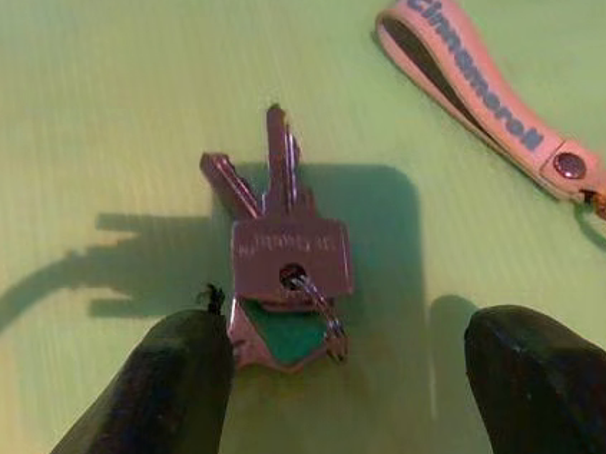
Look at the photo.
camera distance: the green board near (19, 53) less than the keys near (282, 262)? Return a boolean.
false
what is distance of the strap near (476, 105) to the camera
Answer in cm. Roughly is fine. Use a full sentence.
From where the picture was taken, the strap near (476, 105) is about 15 cm away.
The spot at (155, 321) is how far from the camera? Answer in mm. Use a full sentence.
Relative to the camera, the spot at (155, 321) sits at a depth of 129 mm.
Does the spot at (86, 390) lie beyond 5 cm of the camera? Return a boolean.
true
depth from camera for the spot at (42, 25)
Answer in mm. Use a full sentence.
From where the picture was taken, the spot at (42, 25) is about 162 mm away.
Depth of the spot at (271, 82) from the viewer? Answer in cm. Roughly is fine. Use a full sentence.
Relative to the camera, the spot at (271, 82) sits at a depth of 16 cm.
